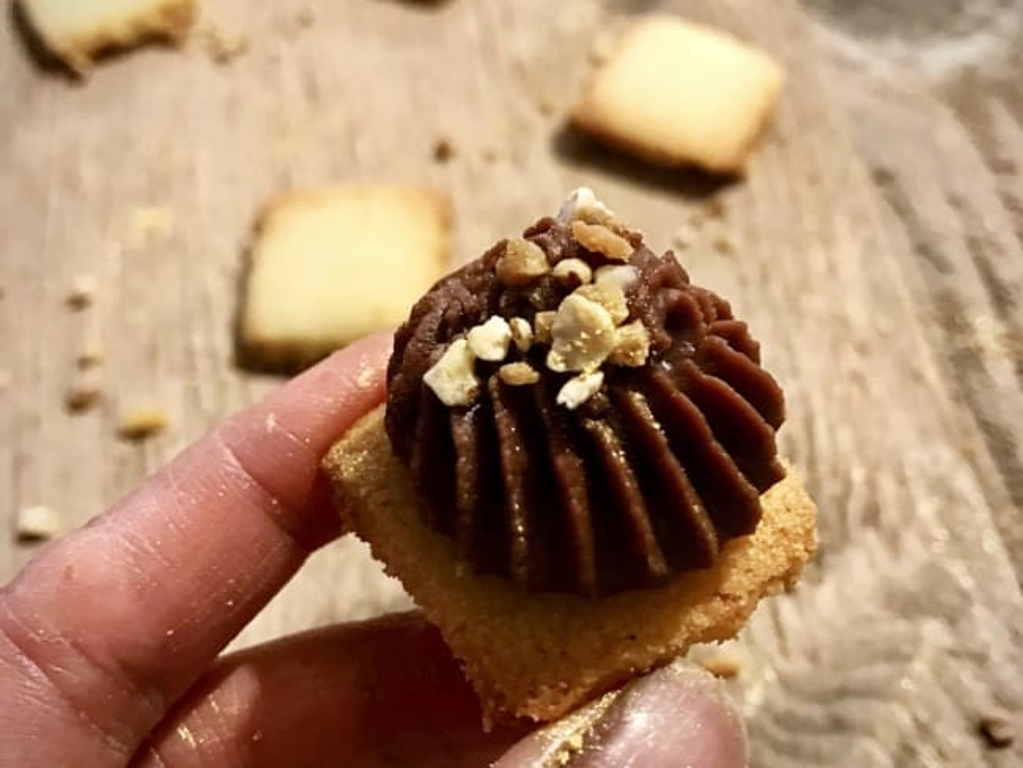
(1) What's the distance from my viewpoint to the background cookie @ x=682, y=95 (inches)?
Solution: Roughly 14.9 in.
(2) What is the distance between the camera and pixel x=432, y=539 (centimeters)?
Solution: Close to 25.5 cm.
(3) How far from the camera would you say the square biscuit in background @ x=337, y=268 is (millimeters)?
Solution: Around 358 mm.
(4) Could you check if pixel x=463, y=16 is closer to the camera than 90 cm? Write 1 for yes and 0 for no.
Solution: 1
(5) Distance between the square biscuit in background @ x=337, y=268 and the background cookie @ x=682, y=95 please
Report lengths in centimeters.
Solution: They're about 7.3 cm apart.
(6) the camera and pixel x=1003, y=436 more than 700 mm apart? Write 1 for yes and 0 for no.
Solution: 0
